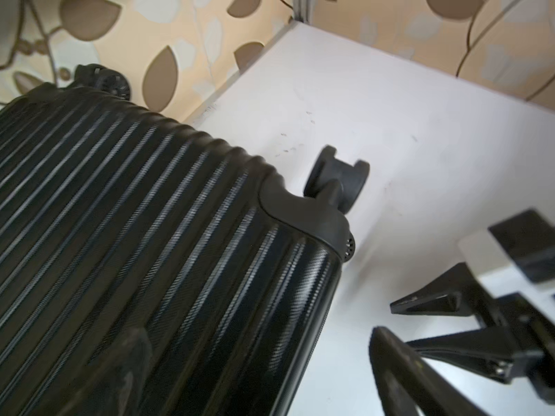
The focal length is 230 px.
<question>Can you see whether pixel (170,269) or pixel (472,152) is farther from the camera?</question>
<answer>Pixel (472,152).</answer>
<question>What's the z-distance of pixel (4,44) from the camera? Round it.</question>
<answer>10in.</answer>
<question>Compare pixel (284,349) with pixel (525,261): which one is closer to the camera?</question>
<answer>Pixel (284,349).</answer>
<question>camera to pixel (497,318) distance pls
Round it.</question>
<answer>8in.</answer>
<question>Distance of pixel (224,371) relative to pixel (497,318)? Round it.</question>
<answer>8in.</answer>
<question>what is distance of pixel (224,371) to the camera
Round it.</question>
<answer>5in.</answer>
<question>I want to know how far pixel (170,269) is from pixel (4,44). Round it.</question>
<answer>14in.</answer>
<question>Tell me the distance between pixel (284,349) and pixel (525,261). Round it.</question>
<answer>6in.</answer>
